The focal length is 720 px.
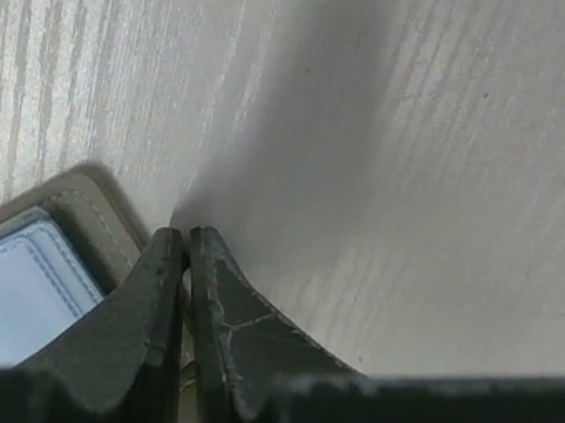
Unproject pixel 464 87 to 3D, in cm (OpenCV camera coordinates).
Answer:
(3.3, -2.3, 13.7)

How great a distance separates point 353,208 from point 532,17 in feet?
0.157

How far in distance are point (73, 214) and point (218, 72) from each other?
0.144ft

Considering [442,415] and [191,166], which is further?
[191,166]

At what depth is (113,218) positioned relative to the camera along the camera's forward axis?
14.8cm

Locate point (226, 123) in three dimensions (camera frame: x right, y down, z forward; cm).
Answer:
(-1.1, -1.7, 14.0)

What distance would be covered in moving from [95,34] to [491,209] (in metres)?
0.084

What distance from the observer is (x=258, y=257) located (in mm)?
153

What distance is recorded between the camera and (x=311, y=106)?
0.454 feet

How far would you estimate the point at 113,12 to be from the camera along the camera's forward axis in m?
0.130

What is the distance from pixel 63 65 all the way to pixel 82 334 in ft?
0.216

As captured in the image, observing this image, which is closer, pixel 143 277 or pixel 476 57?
pixel 143 277

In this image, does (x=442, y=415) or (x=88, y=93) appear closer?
(x=442, y=415)

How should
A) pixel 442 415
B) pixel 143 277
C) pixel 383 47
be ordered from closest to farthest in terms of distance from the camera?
1. pixel 442 415
2. pixel 143 277
3. pixel 383 47

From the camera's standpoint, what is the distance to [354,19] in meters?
0.131

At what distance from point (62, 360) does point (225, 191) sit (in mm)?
71

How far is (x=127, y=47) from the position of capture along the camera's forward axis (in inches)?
5.25

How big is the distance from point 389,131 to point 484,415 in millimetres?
108

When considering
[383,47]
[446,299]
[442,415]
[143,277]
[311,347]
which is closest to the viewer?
[442,415]

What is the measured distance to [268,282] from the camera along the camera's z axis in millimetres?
155

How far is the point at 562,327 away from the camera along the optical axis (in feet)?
0.520

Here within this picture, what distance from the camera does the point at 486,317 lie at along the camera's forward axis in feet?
0.517

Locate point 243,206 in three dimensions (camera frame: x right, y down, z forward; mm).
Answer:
(-9, -1, 148)
